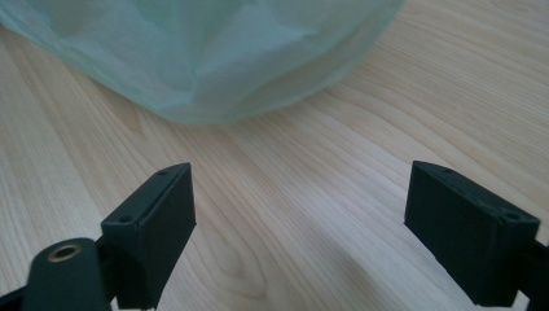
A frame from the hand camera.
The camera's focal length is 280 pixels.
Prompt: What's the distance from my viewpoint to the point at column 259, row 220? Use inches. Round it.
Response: 5

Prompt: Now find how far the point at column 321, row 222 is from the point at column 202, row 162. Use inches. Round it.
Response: 3

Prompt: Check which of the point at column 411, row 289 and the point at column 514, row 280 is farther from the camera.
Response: point at column 411, row 289

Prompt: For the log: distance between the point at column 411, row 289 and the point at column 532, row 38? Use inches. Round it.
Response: 9

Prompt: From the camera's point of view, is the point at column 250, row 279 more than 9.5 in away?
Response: no

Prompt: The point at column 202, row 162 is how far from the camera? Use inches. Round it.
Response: 6

